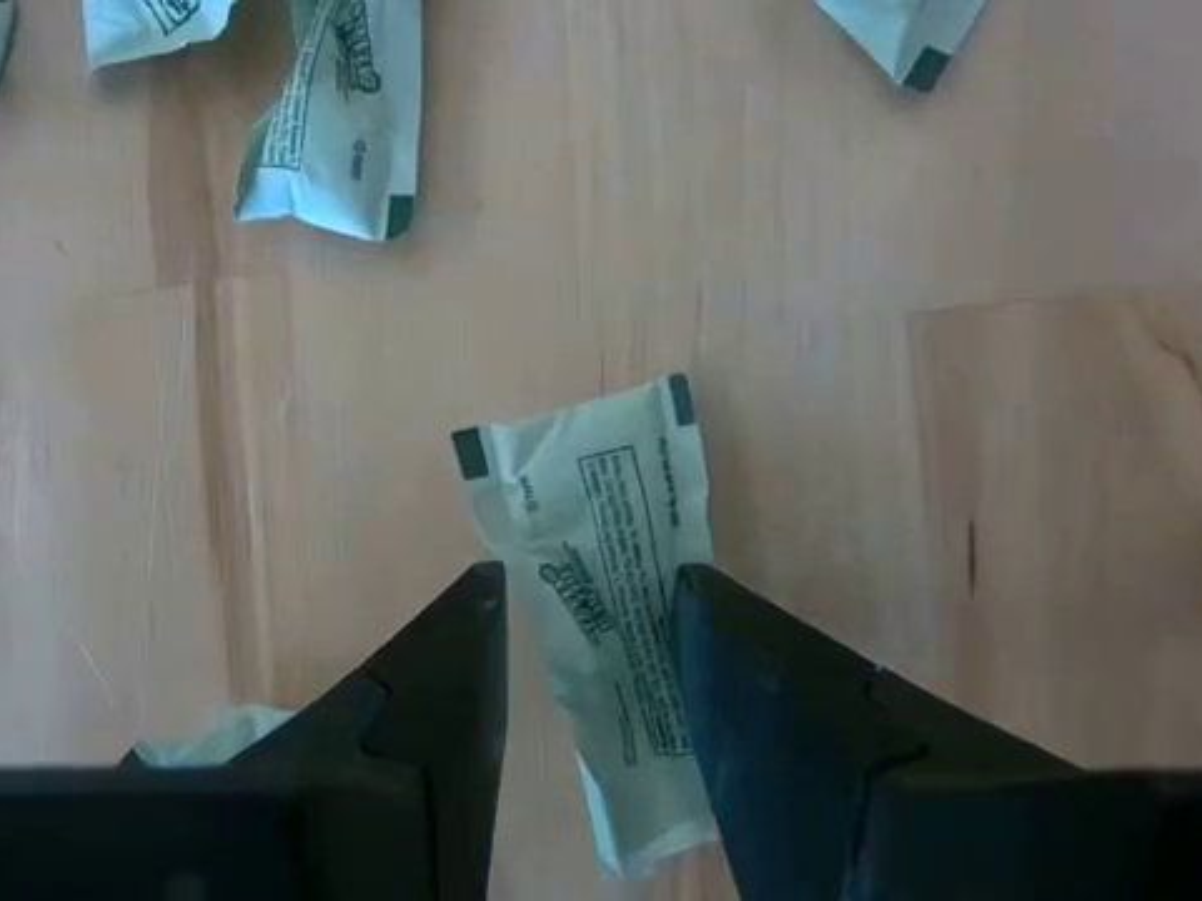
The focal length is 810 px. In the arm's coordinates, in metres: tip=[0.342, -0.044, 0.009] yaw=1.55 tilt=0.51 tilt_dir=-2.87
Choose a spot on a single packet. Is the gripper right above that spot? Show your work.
Single packet: pixel (604, 511)
Where the gripper would land: (597, 598)
Offset right in the picture ≈ 0.001 m
Offset up in the picture ≈ 0.012 m
Picture right, in the arm's axes = (cos(yaw), sin(yaw)) = (cos(1.55), sin(1.55)) = (0.021, 1.000)
Picture up, in the arm's axes = (-sin(yaw), cos(yaw)) = (-1.000, 0.021)
Move = offset right × picture right + offset up × picture up = 0.001 × (0.021, 1.000) + 0.012 × (-1.000, 0.021) = (-0.012, 0.001) m
New position = tip + move = (0.342, -0.044) + (-0.012, 0.001) = (0.330, -0.043) m
Distance to move = √((-0.012)² + 0.001²) = 0.012 m
Lined up (within 0.02 m)? 0.012 < 0.02, so yes
